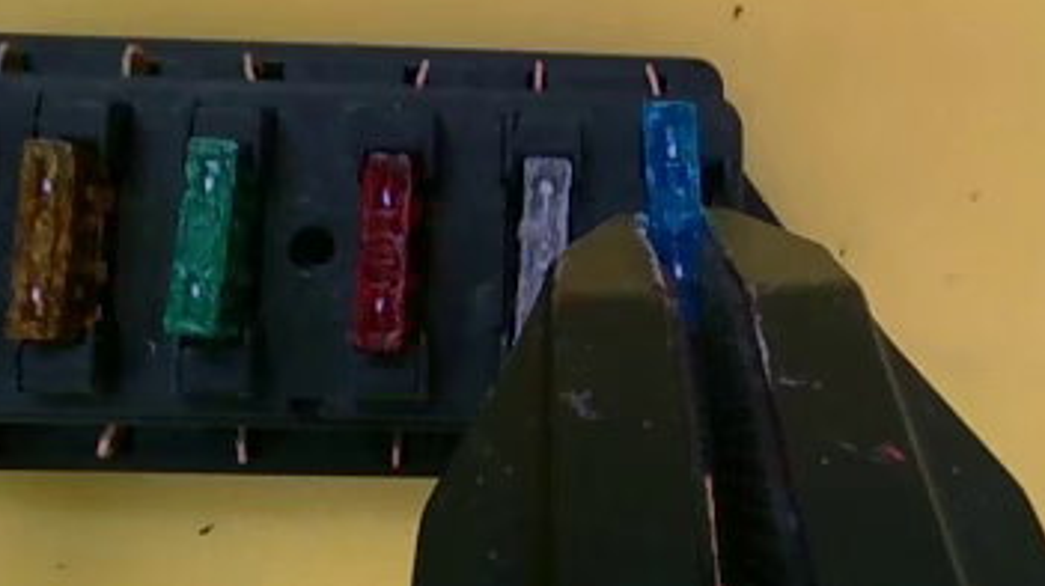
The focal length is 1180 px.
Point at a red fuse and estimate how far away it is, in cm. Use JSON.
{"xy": [385, 248], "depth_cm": 12.2}
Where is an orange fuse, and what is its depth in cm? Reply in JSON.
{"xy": [55, 242], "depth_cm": 11.9}
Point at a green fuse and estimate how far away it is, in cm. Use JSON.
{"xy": [203, 242], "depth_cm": 12.0}
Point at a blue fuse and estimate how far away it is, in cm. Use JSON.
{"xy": [668, 159], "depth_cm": 11.2}
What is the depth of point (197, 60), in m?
0.140
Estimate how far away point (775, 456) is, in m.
0.067
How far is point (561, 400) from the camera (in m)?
0.070
